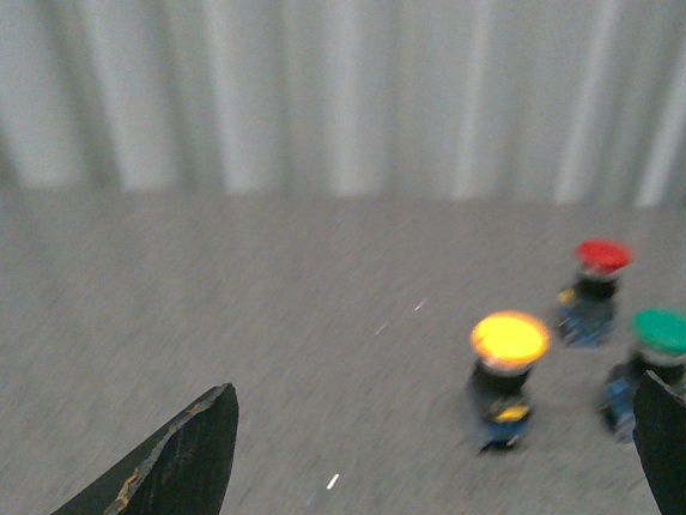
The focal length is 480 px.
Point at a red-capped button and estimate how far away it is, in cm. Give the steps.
Location: (602, 254)
Endpoints: (576, 248), (629, 263)
Span in pixels = √((629 - 576)² + (263 - 248)²) = 55 px
Physical span ≈ 3.7 cm
Depth = focal length × physical span / span in pixels = 480 × 3.7 / 55 = 32.3 cm
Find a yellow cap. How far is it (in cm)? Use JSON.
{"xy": [509, 340], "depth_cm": 25.2}
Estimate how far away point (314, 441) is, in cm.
28.4
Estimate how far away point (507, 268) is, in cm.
48.0
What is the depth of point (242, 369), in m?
0.340
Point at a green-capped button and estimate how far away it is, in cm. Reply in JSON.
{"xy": [672, 332], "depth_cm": 26.1}
